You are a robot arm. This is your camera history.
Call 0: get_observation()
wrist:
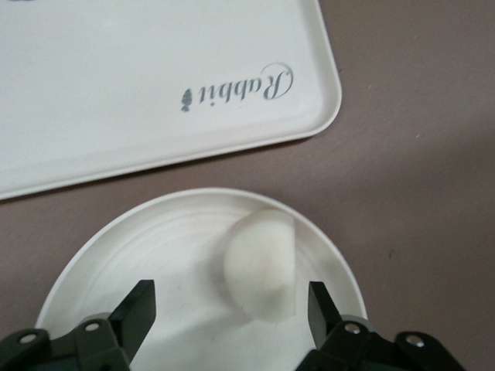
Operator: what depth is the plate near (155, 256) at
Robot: 19.3 cm
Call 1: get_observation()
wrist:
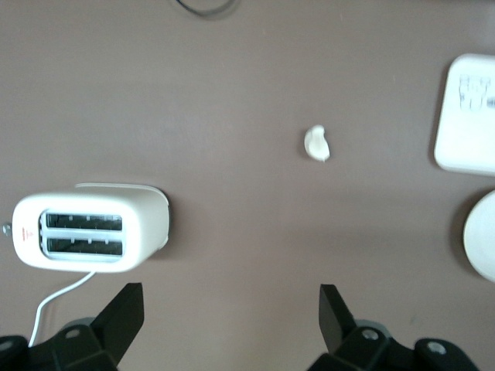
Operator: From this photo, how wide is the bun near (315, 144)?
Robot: 4.7 cm
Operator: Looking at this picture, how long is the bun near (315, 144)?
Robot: 6.8 cm
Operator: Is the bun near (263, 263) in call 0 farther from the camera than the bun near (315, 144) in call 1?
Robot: no
